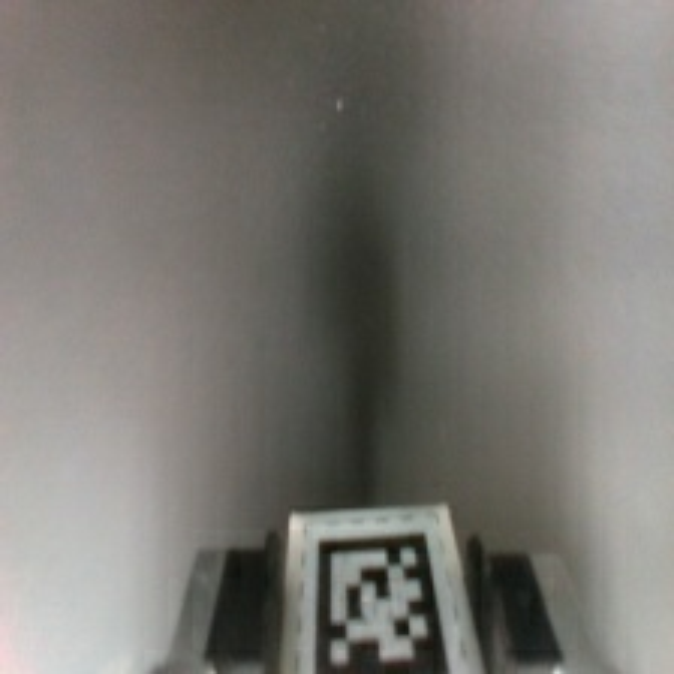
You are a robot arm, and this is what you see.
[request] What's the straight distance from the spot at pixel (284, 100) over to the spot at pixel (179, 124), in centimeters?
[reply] Approx. 2cm
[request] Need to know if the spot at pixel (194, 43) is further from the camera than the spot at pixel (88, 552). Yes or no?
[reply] No
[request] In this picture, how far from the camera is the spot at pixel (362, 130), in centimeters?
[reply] Approx. 10cm
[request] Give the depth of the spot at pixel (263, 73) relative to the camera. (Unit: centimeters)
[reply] Approx. 10cm
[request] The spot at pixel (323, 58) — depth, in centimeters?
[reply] Approx. 10cm
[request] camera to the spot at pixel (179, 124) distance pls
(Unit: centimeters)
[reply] Approx. 10cm
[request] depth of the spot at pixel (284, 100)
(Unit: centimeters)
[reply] Approx. 10cm
